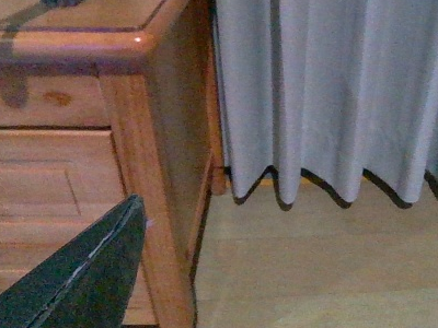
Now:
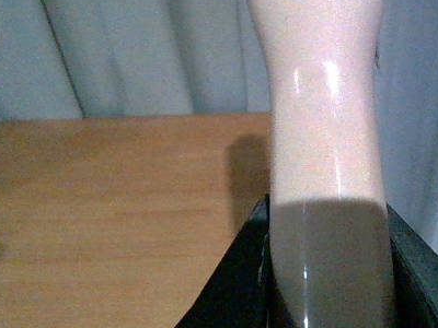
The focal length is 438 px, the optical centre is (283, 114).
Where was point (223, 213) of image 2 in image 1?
hidden
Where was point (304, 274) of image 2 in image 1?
out of view
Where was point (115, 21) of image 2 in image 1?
out of view
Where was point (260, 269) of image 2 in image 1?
on the gripper
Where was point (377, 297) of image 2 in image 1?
on the gripper
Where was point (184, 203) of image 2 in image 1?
hidden
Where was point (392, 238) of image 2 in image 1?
on the gripper
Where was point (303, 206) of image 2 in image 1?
out of view
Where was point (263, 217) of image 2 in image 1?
on the gripper
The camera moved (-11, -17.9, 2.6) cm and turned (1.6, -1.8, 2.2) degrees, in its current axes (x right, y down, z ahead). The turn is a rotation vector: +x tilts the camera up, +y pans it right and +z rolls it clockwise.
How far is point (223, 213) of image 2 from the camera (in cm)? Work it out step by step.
Match in image 1: hidden, so can't triangulate
Depth ≈ 49.0 cm
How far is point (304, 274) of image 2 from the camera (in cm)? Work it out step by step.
Match in image 1: out of view, so can't triangulate
Depth ≈ 7.5 cm
